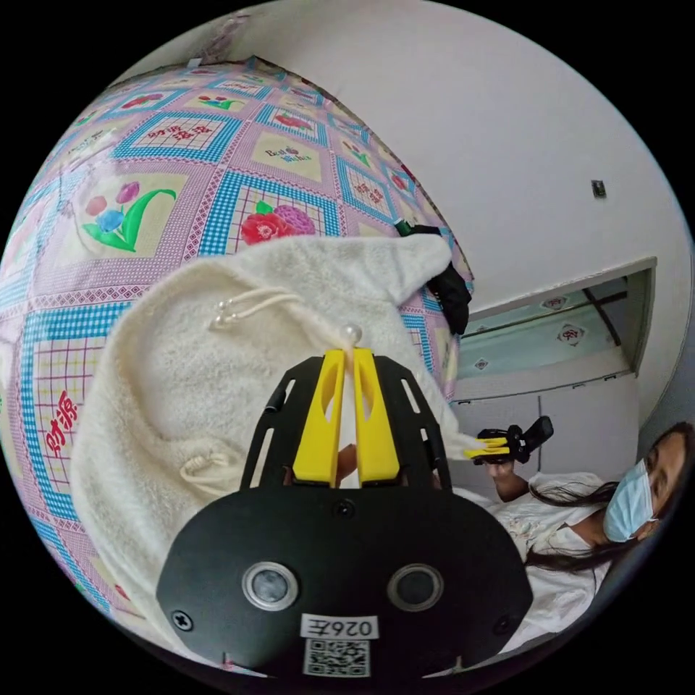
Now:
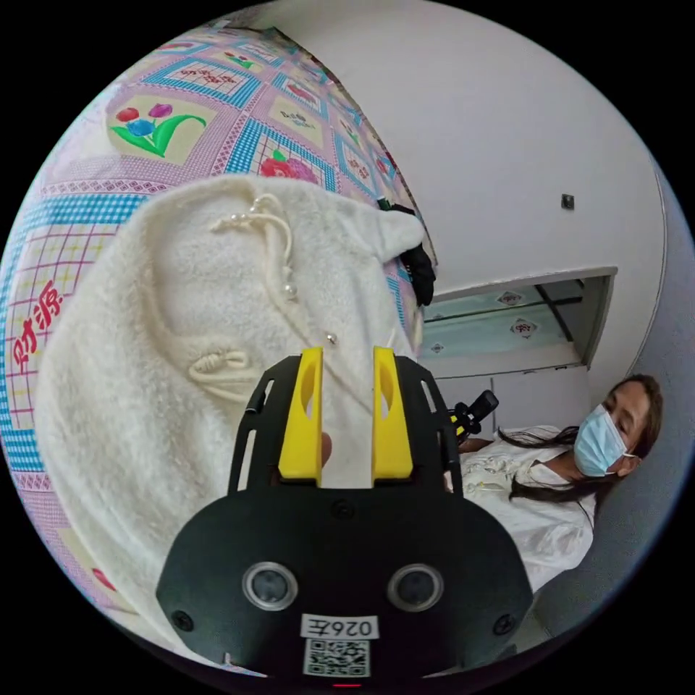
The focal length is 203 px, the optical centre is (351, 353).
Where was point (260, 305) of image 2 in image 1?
[242, 401]
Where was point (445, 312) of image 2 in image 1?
[489, 324]
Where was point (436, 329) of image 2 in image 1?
[480, 342]
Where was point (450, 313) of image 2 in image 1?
[494, 325]
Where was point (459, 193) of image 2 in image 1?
[485, 200]
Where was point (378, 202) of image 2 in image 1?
[395, 227]
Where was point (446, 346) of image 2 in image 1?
[491, 361]
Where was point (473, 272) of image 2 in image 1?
[512, 284]
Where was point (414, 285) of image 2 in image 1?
[445, 313]
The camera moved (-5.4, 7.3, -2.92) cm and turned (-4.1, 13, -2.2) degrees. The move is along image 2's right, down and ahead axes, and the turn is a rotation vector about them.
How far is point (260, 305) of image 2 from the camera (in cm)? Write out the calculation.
Match in image 1: (242, 401)
Lens distortion: too large to triangulate
Depth by eye ≈ 17.6 cm
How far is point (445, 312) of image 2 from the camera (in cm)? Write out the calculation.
Match in image 1: (489, 324)
Lens distortion: too large to triangulate
Depth by eye ≈ 265.1 cm
